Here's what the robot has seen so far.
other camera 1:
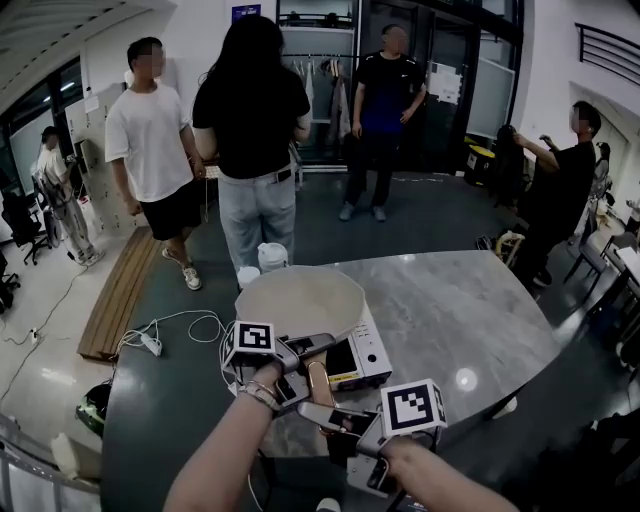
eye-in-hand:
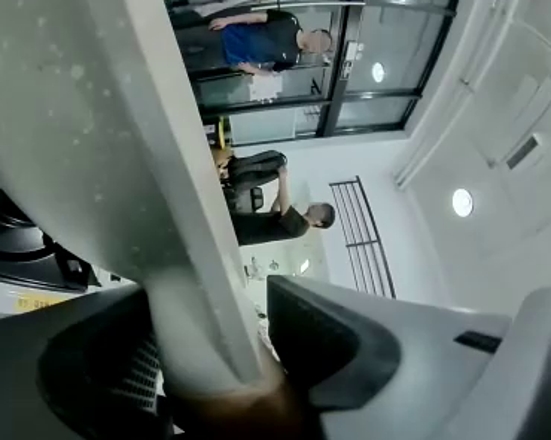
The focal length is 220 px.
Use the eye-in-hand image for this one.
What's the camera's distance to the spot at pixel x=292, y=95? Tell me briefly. 3.1 meters, roughly.
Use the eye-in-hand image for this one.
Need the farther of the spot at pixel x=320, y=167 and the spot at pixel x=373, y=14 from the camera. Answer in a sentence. The spot at pixel x=320, y=167 is farther.
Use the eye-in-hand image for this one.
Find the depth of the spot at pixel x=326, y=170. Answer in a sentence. I'd say 4.2 meters.
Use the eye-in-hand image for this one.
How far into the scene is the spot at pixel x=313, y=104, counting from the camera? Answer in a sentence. I'd say 3.2 meters.
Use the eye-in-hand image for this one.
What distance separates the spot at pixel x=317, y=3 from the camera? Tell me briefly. 1.8 meters or so.
